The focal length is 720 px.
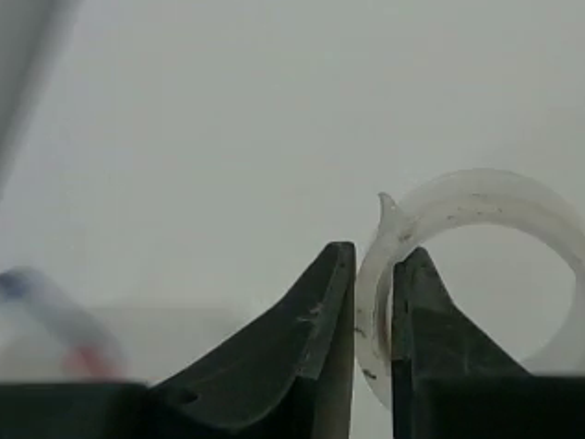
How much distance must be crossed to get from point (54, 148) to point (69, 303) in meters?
0.110

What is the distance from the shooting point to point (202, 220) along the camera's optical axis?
41.5 cm

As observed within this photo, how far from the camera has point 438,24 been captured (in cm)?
30.9

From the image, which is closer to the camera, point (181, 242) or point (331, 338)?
point (331, 338)

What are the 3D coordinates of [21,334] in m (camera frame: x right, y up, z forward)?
(-0.188, -0.080, 0.547)

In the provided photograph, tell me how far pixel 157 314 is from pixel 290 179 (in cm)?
12.8

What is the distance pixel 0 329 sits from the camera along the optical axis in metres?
0.567

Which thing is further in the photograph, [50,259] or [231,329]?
[50,259]

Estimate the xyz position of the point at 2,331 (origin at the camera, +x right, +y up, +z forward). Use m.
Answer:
(-0.208, -0.080, 0.566)

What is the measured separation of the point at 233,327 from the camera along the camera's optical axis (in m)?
0.393

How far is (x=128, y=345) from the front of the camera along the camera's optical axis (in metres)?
0.457

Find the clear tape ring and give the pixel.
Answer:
[495, 189]

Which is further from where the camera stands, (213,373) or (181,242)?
(181,242)

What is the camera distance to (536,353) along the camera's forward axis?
0.891ft

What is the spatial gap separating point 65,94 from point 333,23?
0.813 feet

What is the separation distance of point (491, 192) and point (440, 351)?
0.669ft

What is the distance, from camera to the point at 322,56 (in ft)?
1.171

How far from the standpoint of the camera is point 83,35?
0.514m
